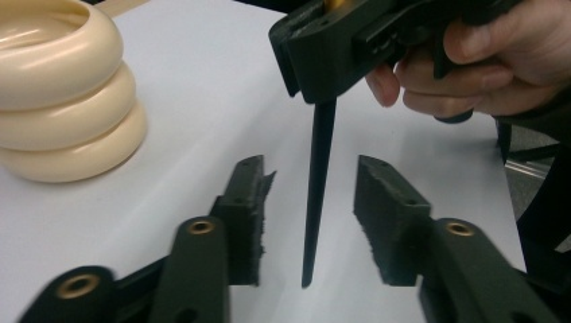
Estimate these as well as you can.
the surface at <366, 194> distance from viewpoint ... 0.095 m.
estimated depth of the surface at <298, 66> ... 0.087 m.
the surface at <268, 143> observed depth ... 0.263 m.
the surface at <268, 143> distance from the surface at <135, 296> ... 0.207 m.
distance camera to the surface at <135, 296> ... 0.062 m.
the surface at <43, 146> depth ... 0.183 m.
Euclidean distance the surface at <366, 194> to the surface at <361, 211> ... 0.009 m.
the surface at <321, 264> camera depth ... 0.191 m.
